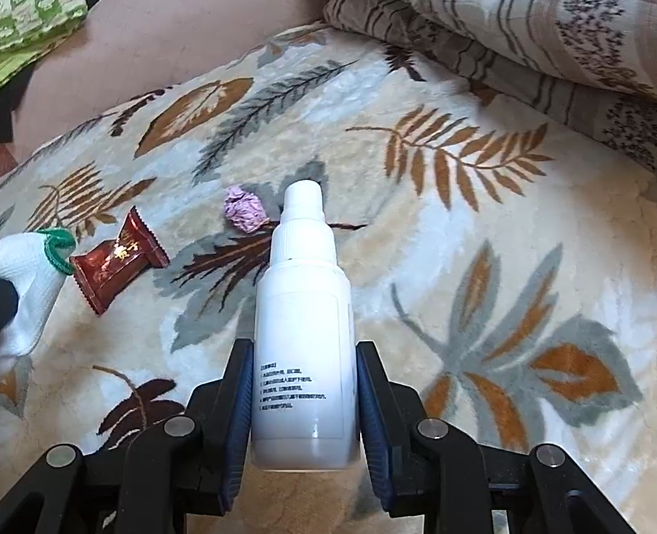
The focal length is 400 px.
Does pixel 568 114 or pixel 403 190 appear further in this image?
pixel 568 114

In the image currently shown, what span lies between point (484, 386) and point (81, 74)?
63.0 centimetres

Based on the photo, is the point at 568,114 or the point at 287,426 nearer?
the point at 287,426

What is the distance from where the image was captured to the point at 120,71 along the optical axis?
1.588 feet

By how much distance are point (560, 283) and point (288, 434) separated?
0.189m

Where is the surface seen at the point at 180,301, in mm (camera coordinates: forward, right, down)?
(252, -99, 24)

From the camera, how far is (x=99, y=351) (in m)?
0.232

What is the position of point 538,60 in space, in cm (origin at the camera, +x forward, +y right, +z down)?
(26.9, 18.1, -17.0)

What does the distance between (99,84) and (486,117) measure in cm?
53.2

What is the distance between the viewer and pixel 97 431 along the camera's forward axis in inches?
7.56

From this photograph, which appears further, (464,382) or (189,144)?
(189,144)

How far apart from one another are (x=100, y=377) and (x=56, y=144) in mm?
420

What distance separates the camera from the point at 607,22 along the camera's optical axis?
0.549 ft

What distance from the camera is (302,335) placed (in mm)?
102

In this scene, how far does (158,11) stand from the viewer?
0.466 metres

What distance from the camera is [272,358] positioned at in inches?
3.95

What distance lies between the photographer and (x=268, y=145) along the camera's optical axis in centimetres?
34.3

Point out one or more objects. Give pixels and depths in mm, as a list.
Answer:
- leaf blanket [502, 254]: 229 mm
- red wrapper [118, 260]: 253 mm
- white spray bottle [303, 352]: 100 mm
